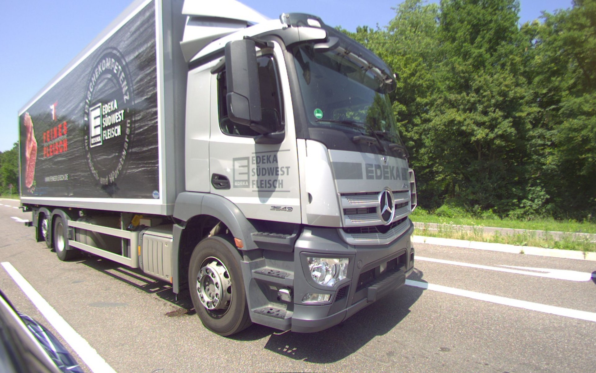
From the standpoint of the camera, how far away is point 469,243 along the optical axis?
7.32 meters

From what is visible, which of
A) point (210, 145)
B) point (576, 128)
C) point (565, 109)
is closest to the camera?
point (210, 145)

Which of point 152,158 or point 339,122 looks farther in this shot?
point 152,158

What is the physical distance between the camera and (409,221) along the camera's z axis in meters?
3.67

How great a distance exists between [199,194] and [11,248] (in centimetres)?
827

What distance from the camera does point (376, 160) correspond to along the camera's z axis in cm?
296

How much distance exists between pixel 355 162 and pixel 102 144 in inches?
151

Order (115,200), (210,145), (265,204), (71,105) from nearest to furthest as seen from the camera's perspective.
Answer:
1. (265,204)
2. (210,145)
3. (115,200)
4. (71,105)

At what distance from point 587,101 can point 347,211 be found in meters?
20.8

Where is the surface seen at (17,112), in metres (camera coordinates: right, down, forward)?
(-7.94, -2.06, 8.92)

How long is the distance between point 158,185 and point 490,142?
20.7 m

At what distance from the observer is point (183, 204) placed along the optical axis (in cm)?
327

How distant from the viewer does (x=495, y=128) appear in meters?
18.4

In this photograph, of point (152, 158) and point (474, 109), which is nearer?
point (152, 158)

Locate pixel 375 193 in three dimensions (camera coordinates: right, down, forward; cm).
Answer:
(80, 8, 299)

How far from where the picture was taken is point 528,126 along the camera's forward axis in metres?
18.0

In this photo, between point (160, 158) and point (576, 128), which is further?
point (576, 128)

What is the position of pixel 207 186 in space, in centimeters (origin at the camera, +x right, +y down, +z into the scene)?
(-87, 1, 313)

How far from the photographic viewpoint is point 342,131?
2673 mm

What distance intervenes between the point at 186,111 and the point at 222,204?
1204 mm

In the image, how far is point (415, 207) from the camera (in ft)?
12.5

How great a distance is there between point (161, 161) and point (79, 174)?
2.82 metres

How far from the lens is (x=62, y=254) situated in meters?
6.44
